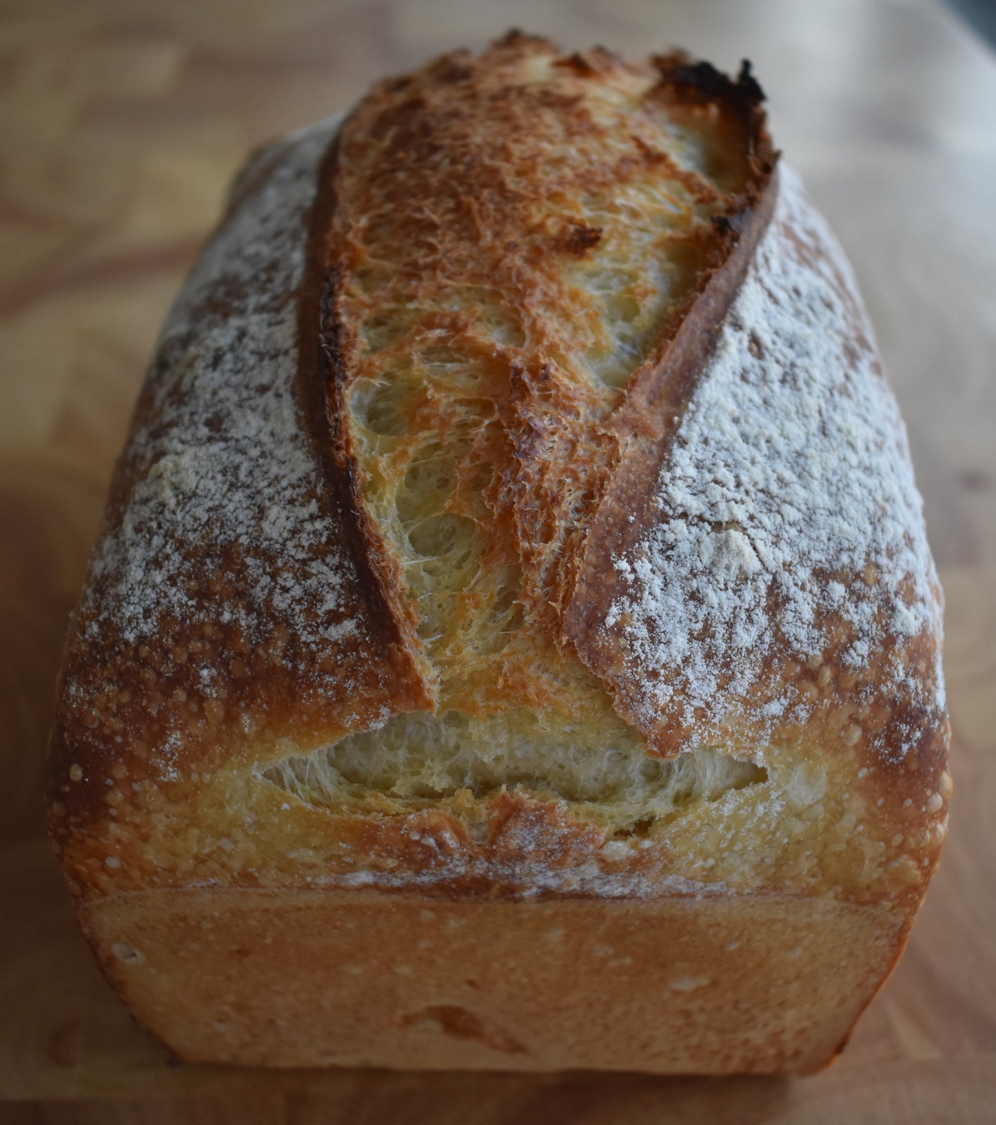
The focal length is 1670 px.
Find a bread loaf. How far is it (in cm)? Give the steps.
Position in the image: (506, 601)
Edges: (451, 1066), (577, 58)
Span in the image = √((577 − 451)² + (1066 − 58)²) = 1016 px
Real span ≈ 16.0 cm
Depth = focal length × real span / span in the image = 1670 × 16.0 / 1016 = 26.3 cm
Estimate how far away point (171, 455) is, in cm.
27.7
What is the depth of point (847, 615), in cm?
26.0
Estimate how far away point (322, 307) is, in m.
0.278
